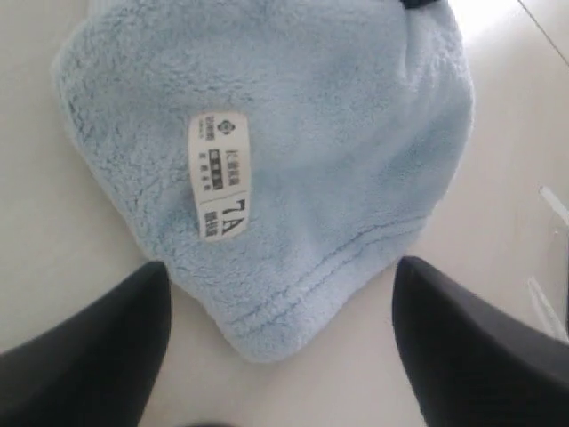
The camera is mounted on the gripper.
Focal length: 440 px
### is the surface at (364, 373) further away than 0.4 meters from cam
No

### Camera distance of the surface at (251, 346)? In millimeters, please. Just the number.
171

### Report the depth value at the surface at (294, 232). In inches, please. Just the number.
7.6

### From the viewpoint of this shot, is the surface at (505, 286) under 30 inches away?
Yes

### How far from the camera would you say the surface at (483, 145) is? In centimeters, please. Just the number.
36.8

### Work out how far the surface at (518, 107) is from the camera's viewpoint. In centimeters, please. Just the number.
43.8

